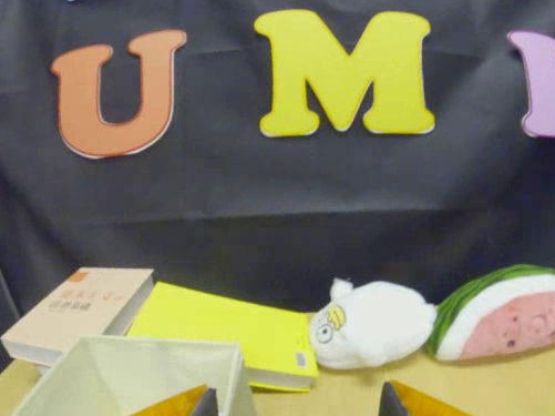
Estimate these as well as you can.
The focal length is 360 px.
(1) If this photo were printed and then turned round through a full circle, which side would the storage box located at (112, 376) be on, right or left?
Solution: Left.
(2) If the camera panned left, would the yellow book's distance from the centre of the view grow?
Solution: No.
(3) If this photo were flipped top-to-bottom, which side of the white plush located at (373, 323) would the watermelon-slice plush located at (516, 310) be on: right or left?
Solution: Right.
(4) After a left-right flip of the image, is the white plush located at (373, 323) to the right or left of the yellow book?
Solution: Left.
